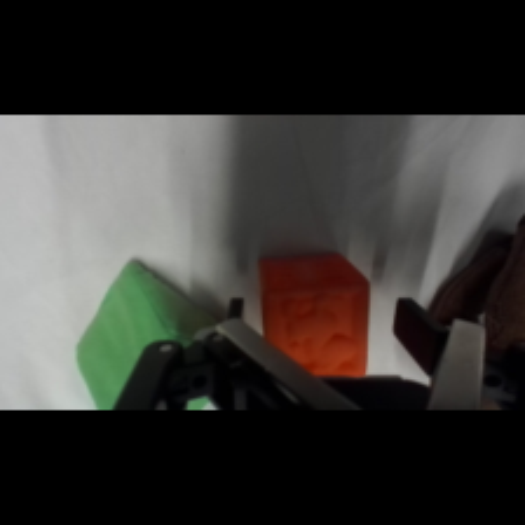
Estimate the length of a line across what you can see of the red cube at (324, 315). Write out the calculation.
Actual span: about 5.4 cm
Edge pixels: (263, 315), (366, 315)
Apparent span = 366 - 263 = 103 px
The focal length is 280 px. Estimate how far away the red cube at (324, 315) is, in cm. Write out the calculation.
Depth = focal length * actual span / apparent span = 280 * 5.4 / 103 = 14.7 cm
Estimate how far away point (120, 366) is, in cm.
16.5
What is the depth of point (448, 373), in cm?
8.2
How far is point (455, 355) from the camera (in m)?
0.090
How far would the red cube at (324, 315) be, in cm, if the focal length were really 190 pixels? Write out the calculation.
Depth = focal length * actual span / apparent span = 190 * 5.4 / 103 = 10.0 cm
